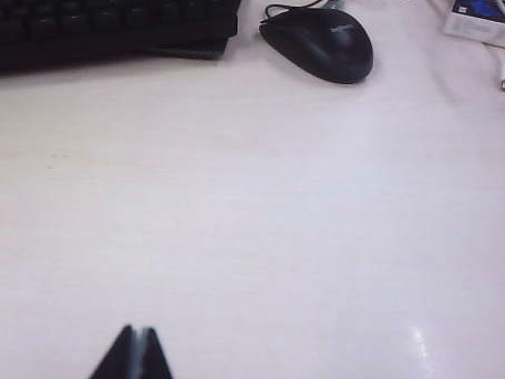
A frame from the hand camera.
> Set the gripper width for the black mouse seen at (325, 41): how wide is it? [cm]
5.8 centimeters or so.
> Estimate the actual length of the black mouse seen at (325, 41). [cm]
Approximately 9.4 centimeters.
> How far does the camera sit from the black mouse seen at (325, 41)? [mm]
The camera is 387 millimeters from the black mouse seen at (325, 41).
